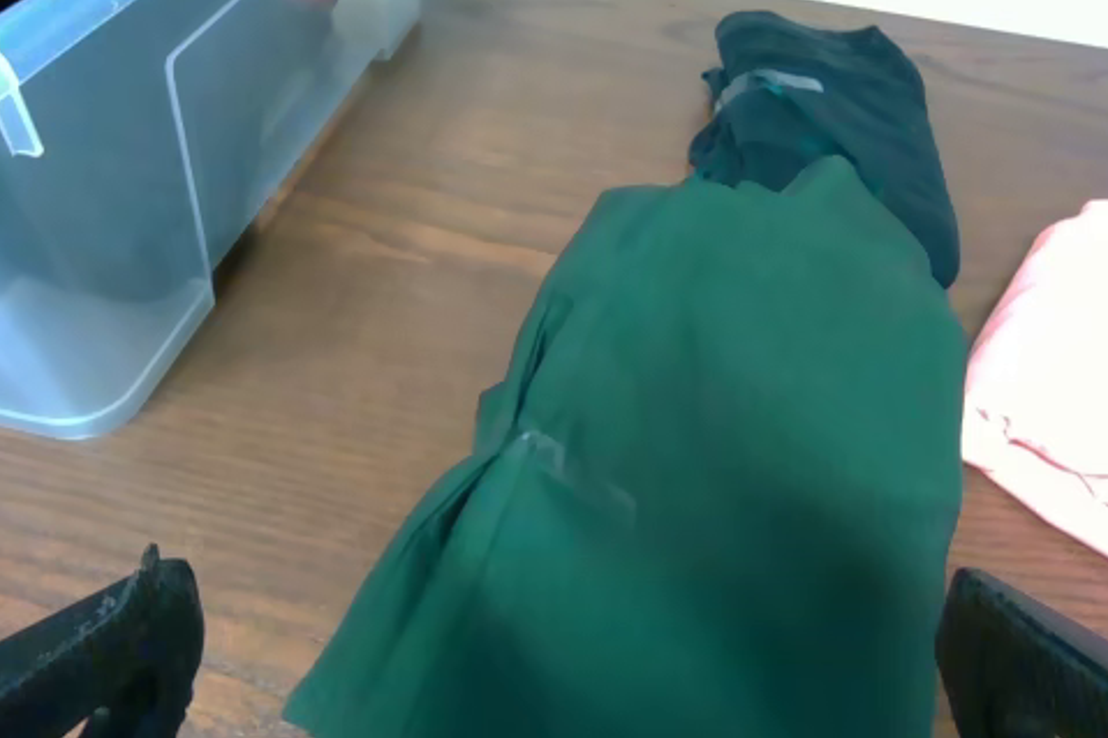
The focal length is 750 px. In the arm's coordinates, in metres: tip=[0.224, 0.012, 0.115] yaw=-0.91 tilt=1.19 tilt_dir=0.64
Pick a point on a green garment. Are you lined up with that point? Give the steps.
Green garment: pixel (713, 447)
Spot straight below the gripper: below the image
Gap right in the image ~ 0.048 m
Gap up in the image ~ 0.093 m
Image right, in the arm's axes = (cos(yaw), sin(yaw)) = (cos(-0.91), sin(-0.91)) = (0.614, -0.790)
Image up, in the arm's axes = (-sin(yaw), cos(yaw)) = (0.790, 0.614)
Move = gap right * image right + gap up * image up = 0.048 * (0.614, -0.790) + 0.093 * (0.790, 0.614) = (0.103, 0.019) m
Goal = tip + move = (0.224, 0.012) + (0.103, 0.019) = (0.327, 0.031) m
Length of the move = sqrt(0.103**2 + 0.019**2) = 0.105 m
Lined up (within 0.02 m)? 0.105 >= 0.02, so no
